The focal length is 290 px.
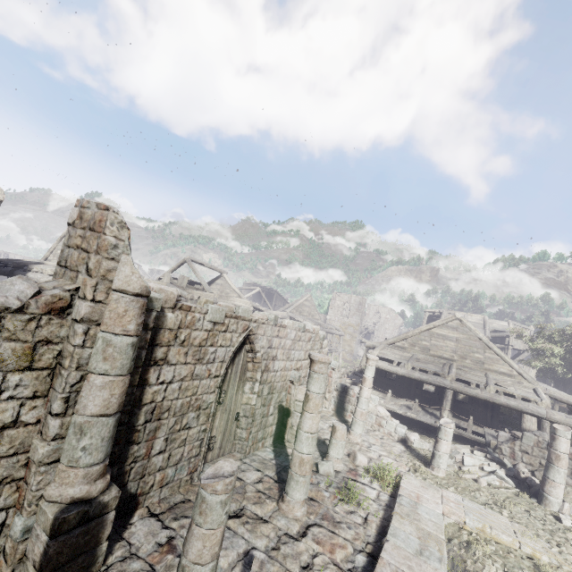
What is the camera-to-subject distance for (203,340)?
23.4ft

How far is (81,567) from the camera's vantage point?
177 inches

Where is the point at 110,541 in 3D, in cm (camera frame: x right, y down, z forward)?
(-330, 480, 538)

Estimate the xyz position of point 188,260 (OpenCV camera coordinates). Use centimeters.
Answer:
(-923, -240, 2698)

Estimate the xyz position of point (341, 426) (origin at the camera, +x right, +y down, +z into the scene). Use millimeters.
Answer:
(2014, 5076, 10312)

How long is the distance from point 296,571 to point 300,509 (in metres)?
1.58

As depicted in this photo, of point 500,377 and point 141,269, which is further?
point 141,269

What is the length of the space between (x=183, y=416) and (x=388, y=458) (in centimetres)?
964

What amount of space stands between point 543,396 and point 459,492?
8.33 metres

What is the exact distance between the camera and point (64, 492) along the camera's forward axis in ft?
14.2

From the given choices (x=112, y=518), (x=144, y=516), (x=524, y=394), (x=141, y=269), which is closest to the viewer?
(x=112, y=518)

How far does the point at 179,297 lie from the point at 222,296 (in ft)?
61.9

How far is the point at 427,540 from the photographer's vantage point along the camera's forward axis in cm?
692

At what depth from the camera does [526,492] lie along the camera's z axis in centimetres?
1069

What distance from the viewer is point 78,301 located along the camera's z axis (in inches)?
177

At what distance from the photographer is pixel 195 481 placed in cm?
764

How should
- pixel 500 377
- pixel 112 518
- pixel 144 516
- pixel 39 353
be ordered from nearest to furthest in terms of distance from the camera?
pixel 39 353, pixel 112 518, pixel 144 516, pixel 500 377

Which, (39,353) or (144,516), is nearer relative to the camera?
(39,353)

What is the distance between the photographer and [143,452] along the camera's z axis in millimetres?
6152

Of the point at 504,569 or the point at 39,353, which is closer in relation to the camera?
the point at 39,353

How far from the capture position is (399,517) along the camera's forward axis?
7.50m

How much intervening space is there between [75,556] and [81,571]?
15.1 inches

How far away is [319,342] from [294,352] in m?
2.52
